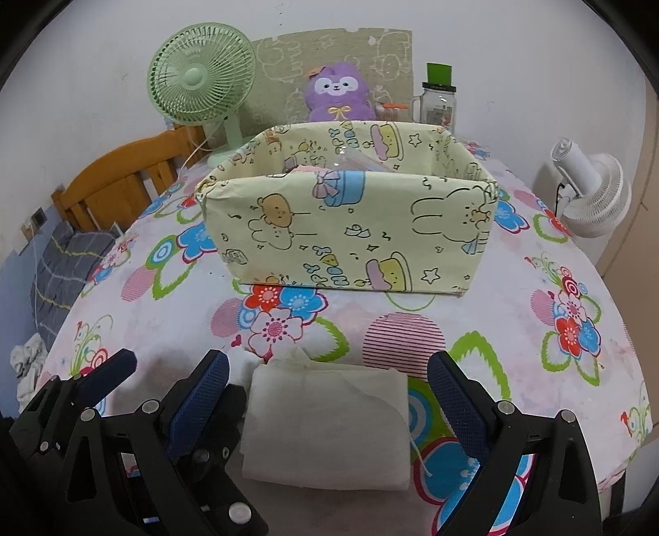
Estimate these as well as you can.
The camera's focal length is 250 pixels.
What's the range from the camera to the surface at (x=173, y=170)? Answer in a sentence.
Answer:
The range from the camera to the surface at (x=173, y=170) is 61.7 cm.
the camera and the surface at (x=270, y=226) more than 11 cm apart?
Answer:
Yes
Now determine: the surface at (x=325, y=297) or the surface at (x=251, y=452), which is farther from the camera? Answer in a sentence.
Answer:
As for the surface at (x=325, y=297) and the surface at (x=251, y=452), the farther away is the surface at (x=325, y=297).
Depth estimate for the surface at (x=524, y=336), please. Answer in a sentence.
Answer:
The distance between the lens and the surface at (x=524, y=336) is 14.9 cm.
Estimate the real-world distance between the surface at (x=173, y=170) and the surface at (x=534, y=233). Answer in a sentence.
Answer:
The direct distance between the surface at (x=173, y=170) and the surface at (x=534, y=233) works out to 87.2 cm.
Need depth of the surface at (x=520, y=152) from the camera. Answer in a sentence.
Answer:
The surface at (x=520, y=152) sits 50.8 cm from the camera.
What is the distance between the camera and the surface at (x=534, y=233)? Answer in a sentence.
Answer:
From the viewpoint of this photo, the surface at (x=534, y=233) is 23.0 cm away.
